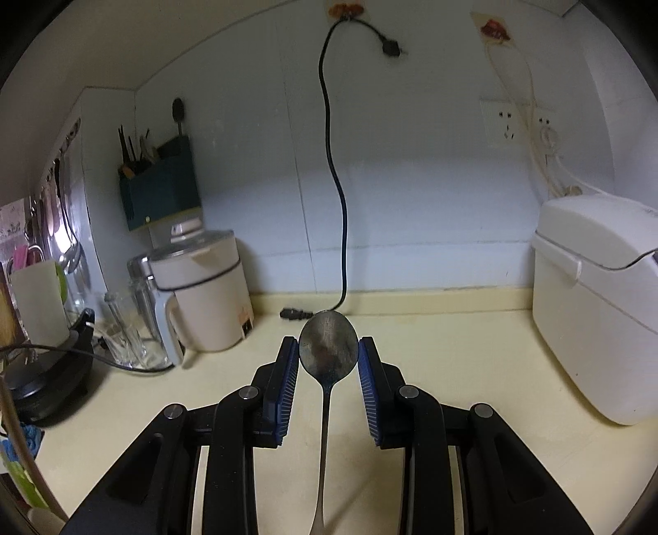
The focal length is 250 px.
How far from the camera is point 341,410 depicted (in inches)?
10.36

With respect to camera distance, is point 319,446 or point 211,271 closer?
point 319,446

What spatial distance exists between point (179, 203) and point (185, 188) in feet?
0.12

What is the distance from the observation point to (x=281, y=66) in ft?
1.10

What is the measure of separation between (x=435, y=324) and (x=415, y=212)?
0.619 feet

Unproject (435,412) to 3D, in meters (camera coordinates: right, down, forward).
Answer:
(0.034, 0.041, 0.066)

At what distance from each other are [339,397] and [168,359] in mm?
312

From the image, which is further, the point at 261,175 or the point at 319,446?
the point at 261,175

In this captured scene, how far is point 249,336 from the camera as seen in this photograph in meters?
0.45

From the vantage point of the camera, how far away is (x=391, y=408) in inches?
2.84

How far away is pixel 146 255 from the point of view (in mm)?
436

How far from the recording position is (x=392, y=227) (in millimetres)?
403

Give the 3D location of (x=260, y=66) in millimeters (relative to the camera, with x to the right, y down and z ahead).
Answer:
(-123, -408, 343)

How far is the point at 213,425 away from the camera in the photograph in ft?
0.20

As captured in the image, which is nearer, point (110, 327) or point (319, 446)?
point (319, 446)

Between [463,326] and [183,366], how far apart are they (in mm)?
480

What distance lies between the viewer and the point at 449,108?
30.0 cm

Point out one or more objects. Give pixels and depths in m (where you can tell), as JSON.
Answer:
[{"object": "white appliance", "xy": [596, 309]}, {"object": "loose black power cord", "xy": [337, 185]}, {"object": "teal utensil holder", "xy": [161, 185], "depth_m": 0.406}, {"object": "metal spoon", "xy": [325, 432]}, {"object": "cream electric kettle", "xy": [206, 301], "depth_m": 0.370}]
